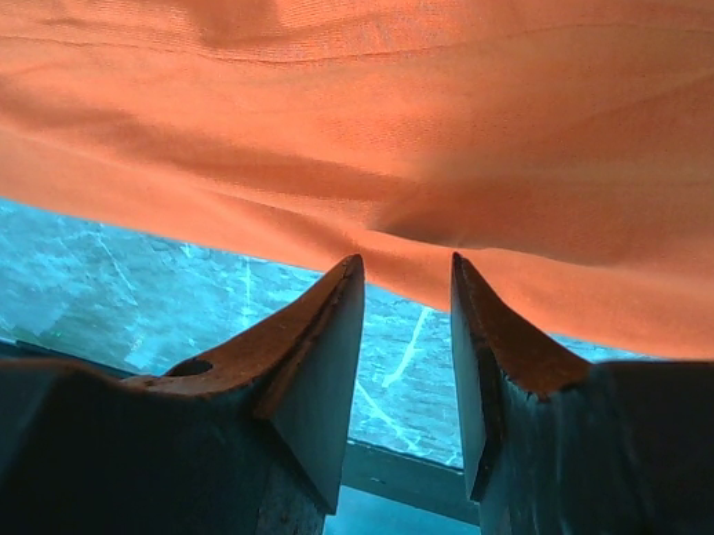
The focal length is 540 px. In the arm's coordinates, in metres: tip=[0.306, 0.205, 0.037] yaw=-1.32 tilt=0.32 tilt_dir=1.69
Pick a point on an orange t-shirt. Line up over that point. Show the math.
Orange t-shirt: at (576, 80)
Where the gripper would land: (418, 238)
Error right in the image ≈ 0.034 m
Error up in the image ≈ 0.058 m
Image right, in the arm's axes = (cos(yaw), sin(yaw)) = (cos(-1.32), sin(-1.32)) = (0.248, -0.969)
Image up, in the arm's axes = (-sin(yaw), cos(yaw)) = (0.969, 0.248)
Move = error right × image right + error up × image up = 0.034 × (0.248, -0.969) + 0.058 × (0.969, 0.248) = (0.065, -0.019) m
Target = tip + move = (0.306, 0.205) + (0.065, -0.019) = (0.371, 0.186) m
Distance to move = √(0.065² + (-0.019)²) = 0.068 m
Lined up to begin with (within 0.02 m)? 0.068 ≥ 0.02, so no
